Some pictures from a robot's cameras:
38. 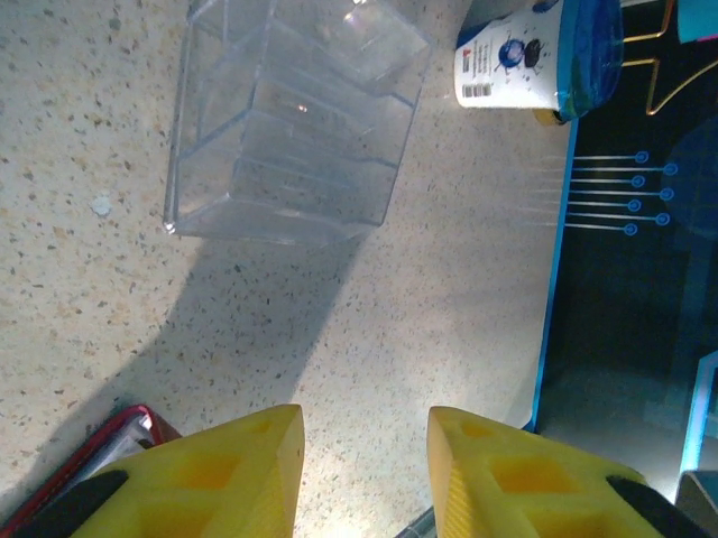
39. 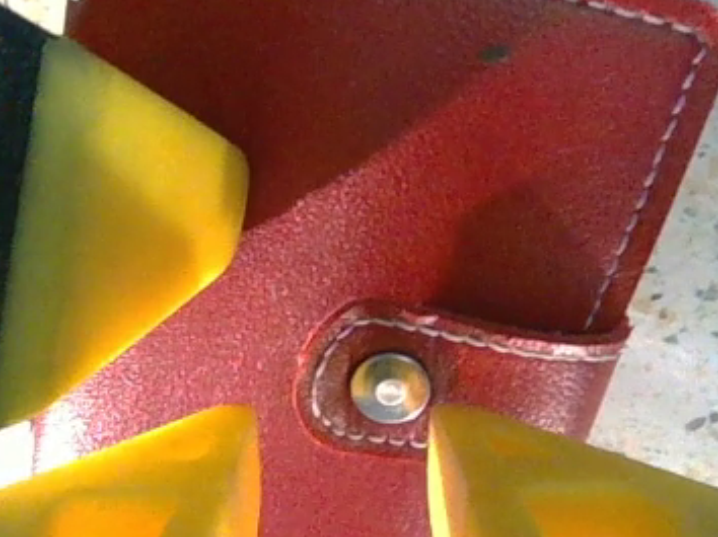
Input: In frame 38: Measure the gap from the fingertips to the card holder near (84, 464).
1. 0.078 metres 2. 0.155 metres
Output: 2.
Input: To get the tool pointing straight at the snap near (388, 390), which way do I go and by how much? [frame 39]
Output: Right 0.006 metres / up 0.001 metres
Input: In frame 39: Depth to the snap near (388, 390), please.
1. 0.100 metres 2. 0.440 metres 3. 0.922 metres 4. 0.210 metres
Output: 1.
